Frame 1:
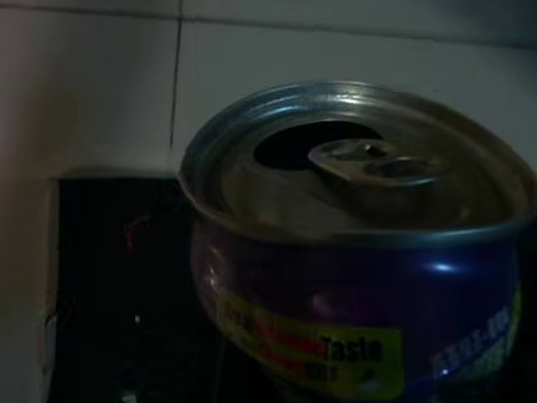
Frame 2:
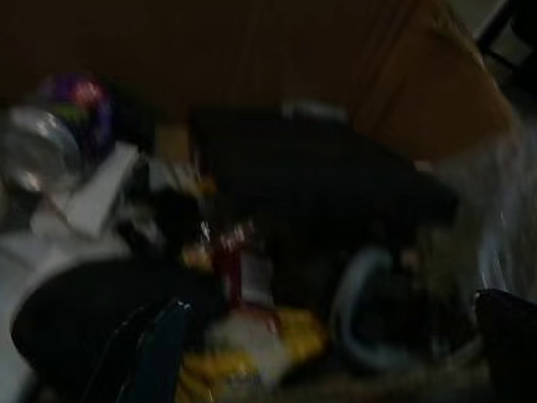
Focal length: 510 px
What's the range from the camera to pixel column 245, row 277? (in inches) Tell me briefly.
Roughly 9.8 in.
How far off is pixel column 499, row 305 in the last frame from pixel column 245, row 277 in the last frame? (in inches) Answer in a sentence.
It's about 6.4 in.
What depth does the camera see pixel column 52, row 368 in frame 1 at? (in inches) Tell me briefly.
Looks like 25.2 in.
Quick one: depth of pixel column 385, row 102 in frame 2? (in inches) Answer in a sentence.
Pixel column 385, row 102 in frame 2 sits about 14.0 in away.
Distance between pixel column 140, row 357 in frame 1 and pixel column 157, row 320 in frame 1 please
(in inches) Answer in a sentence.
That's roughly 2.0 in.
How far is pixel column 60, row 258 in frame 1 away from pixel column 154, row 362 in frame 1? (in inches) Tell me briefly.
Somewhere around 7.1 in.
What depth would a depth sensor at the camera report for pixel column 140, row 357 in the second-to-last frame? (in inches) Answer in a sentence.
Pixel column 140, row 357 in the second-to-last frame sits about 24.7 in away.
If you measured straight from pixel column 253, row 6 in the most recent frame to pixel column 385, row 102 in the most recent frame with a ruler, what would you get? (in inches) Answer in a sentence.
It comes to 4.3 in.
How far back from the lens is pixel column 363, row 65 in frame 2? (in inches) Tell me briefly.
13.9 in, roughly.
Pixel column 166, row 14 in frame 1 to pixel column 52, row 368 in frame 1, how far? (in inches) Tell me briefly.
Around 19.0 in.
